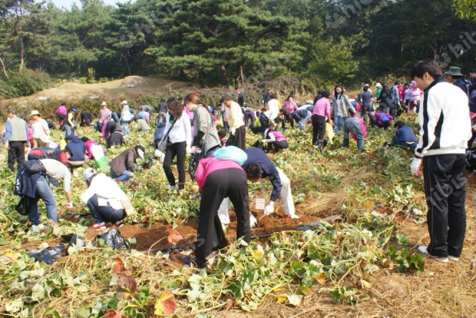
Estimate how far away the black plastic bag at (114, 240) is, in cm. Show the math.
Edge pixels: (107, 229), (120, 249)
Real span ≈ 27.7 cm
Span in pixels = √((120 - 107)² + (249 - 229)²) = 24 px
Focal length ≈ 380 px
Depth = focal length · real span / span in pixels = 380 · 27.7 / 24 = 438.6 cm
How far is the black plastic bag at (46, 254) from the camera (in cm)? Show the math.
Edge pixels: (28, 255), (64, 246)
Real span ≈ 39.9 cm
Span in pixels = √((64 - 28)² + (255 - 246)²) = 37 px
Depth = focal length · real span / span in pixels = 380 · 39.9 / 37 = 409.8 cm
